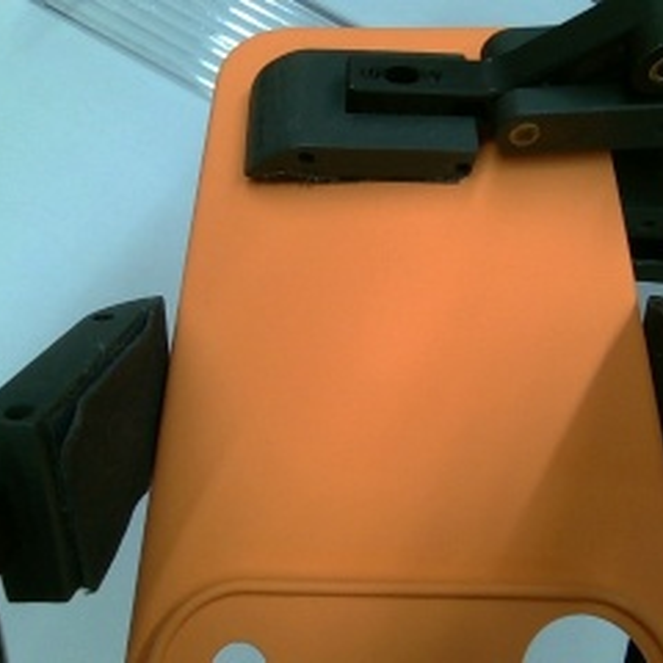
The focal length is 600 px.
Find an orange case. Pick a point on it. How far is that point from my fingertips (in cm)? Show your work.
Where the fingertips would meet: pixel (418, 342), depth ≈ 11.2 cm
Orange case: pixel (410, 504), depth ≈ 8.0 cm
Ahead = object depth - fingertip depth = 8.0 - 11.2 = -3.2 cm
Right of the fingertips ≈ -0.4 cm
Down from the fingertips ≈ 2.1 cm
Distance = √(ahead² + right² + down²) = √((-3.2)² + (-0.4)² + 2.1²) = 3.8 cm
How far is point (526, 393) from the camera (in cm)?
8.6
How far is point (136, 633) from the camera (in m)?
0.075
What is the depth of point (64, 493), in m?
0.066
